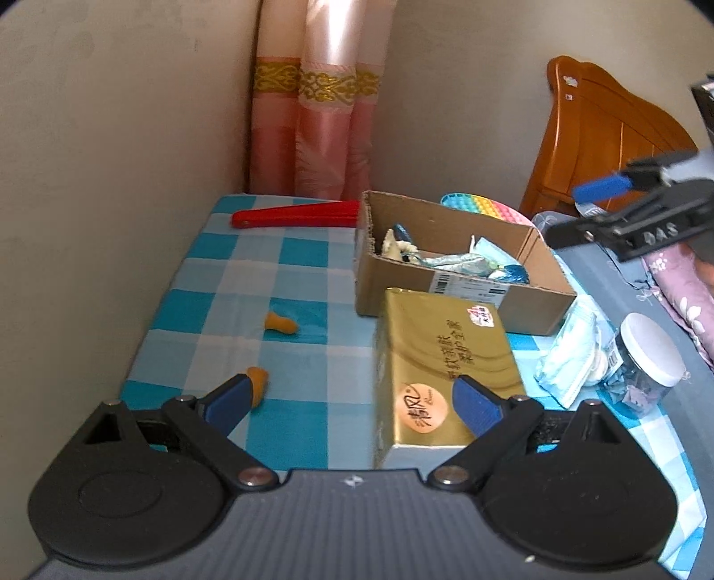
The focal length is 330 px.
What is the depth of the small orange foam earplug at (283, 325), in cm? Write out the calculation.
Actual span ≈ 2.9 cm
Endpoints: (265, 318), (297, 331)
Apparent span = √((297 − 265)² + (331 − 318)²) = 35 px
Depth = focal length × actual span ÷ apparent span = 330 × 2.9 ÷ 35 = 27.3 cm
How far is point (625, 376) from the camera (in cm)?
24.7
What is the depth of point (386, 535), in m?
0.044
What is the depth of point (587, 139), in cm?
85.9
